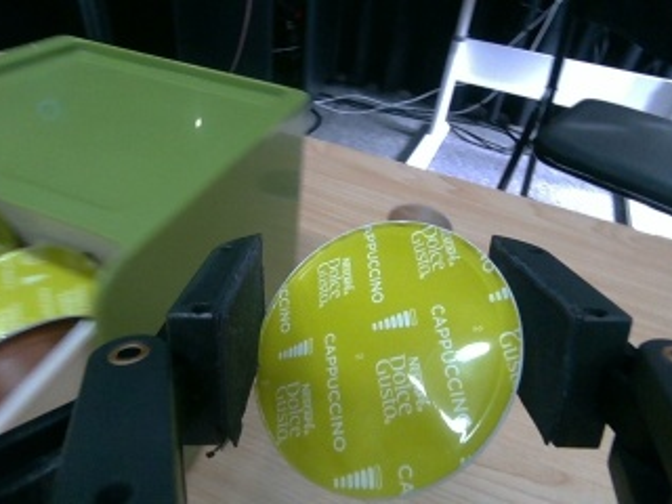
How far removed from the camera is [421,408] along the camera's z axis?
0.071m

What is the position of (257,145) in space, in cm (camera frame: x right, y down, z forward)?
(-2.9, -3.9, 16.6)

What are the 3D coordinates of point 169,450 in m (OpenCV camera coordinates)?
(-0.018, 0.021, 0.048)

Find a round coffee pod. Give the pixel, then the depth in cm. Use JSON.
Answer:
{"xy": [389, 364], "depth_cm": 7.4}

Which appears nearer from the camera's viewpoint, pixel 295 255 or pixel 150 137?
pixel 150 137

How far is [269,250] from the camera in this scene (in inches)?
8.47

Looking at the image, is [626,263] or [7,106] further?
[626,263]

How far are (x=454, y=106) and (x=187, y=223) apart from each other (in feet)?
6.577

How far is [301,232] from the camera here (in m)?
0.337

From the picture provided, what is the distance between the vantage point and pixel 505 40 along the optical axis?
1739mm

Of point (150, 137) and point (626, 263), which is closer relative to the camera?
point (150, 137)

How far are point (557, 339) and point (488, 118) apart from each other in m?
2.051

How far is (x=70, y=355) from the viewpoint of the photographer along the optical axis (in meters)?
0.103

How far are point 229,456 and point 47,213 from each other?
13.7 centimetres

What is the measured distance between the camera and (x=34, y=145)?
5.92 inches

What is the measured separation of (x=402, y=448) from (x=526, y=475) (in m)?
0.179

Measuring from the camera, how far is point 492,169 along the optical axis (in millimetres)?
1687

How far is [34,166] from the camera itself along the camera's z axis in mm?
140
